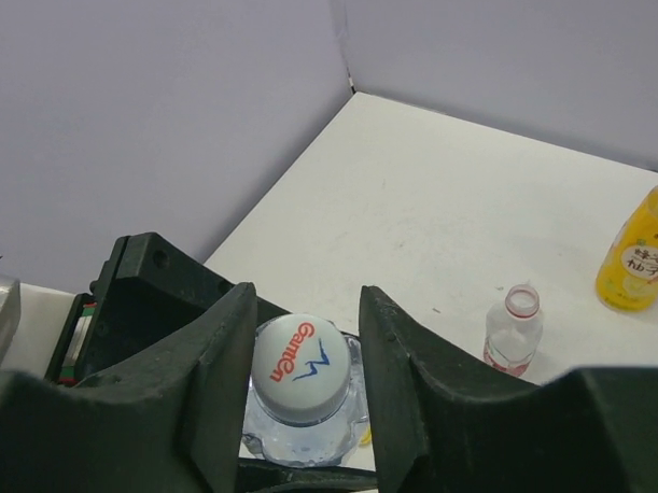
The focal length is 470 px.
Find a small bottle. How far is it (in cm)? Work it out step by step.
Position in the image: (513, 334)
Edges: (486, 328), (542, 331)
Span in pixels = sqrt((542 - 486)**2 + (331 - 328)**2) = 56 px
Real span ~ 5.7 cm
Distance = focal length * real span / span in pixels = 470 * 5.7 / 56 = 47.8 cm
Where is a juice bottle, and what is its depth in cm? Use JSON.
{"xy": [647, 239], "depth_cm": 48.1}
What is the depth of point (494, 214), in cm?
72.0
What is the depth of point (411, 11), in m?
0.747
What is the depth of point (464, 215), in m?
0.734
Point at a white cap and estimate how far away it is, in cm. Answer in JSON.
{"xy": [298, 366], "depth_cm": 14.2}
